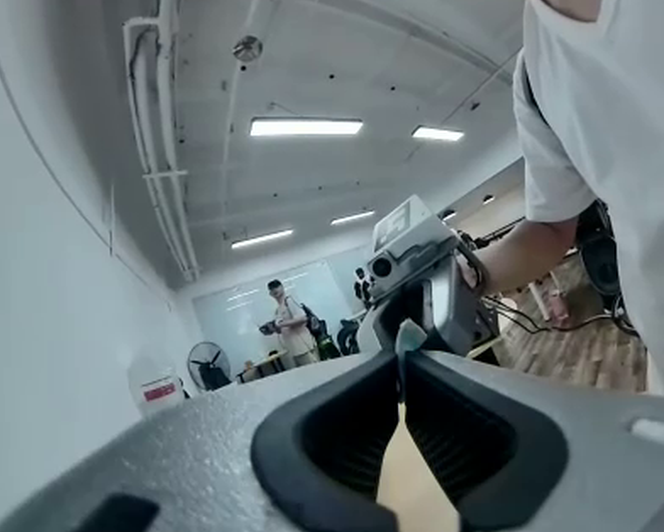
Input: Estimate, in the real 3D scene, the distance from the spot at (571, 322) to the spot at (592, 261).
Output: 0.78 m
Input: Looking at this photo, is the spot at (441, 207) or the spot at (571, 322) farther from where the picture was taken?
Output: the spot at (441, 207)
Input: The spot at (592, 261) — depth?
Output: 1.35 m
Input: How far away from the viewer does the spot at (383, 148) sit?
Output: 4.68 m
Input: From the camera's point of view, is the spot at (407, 33) or the spot at (432, 236) farther away?
Output: the spot at (407, 33)
